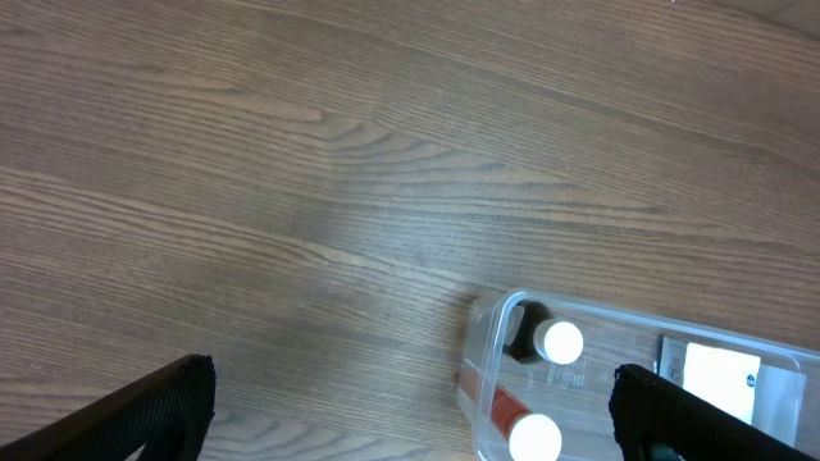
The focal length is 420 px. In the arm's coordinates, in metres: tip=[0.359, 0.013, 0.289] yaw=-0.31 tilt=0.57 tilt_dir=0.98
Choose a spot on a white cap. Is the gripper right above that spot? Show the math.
White cap: at (533, 433)
Where the gripper would land: (353, 295)
Offset right in the picture ≈ 0.103 m
Offset up in the picture ≈ -0.074 m
Picture right, in the arm's axes = (cos(yaw), sin(yaw)) = (cos(-0.31), sin(-0.31)) = (0.952, -0.305)
Picture up, in the arm's axes = (-sin(yaw), cos(yaw)) = (0.305, 0.952)
Move = offset right · picture right + offset up · picture up = 0.103 · (0.952, -0.305) + (-0.074) · (0.305, 0.952) = (0.075, -0.102) m
Goal = tip + move = (0.359, 0.013) + (0.075, -0.102) = (0.434, -0.089) m
Distance to move = √(0.075² + (-0.102)²) = 0.127 m
Lined up (within 0.02 m)? 0.127 ≥ 0.02, so no
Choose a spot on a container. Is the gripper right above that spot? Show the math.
Container: at (559, 391)
Where the gripper would land: (353, 295)
Offset right in the picture ≈ 0.204 m
Offset up in the picture ≈ -0.093 m
Picture right, in the arm's axes = (cos(yaw), sin(yaw)) = (cos(-0.31), sin(-0.31)) = (0.952, -0.305)
Picture up, in the arm's axes = (-sin(yaw), cos(yaw)) = (0.305, 0.952)
Move = offset right · picture right + offset up · picture up = 0.204 · (0.952, -0.305) + (-0.093) · (0.305, 0.952) = (0.166, -0.151) m
Goal = tip + move = (0.359, 0.013) + (0.166, -0.151) = (0.525, -0.138) m
Distance to move = √(0.166² + (-0.151)²) = 0.224 m
Lined up (within 0.02 m)? 0.224 ≥ 0.02, so no
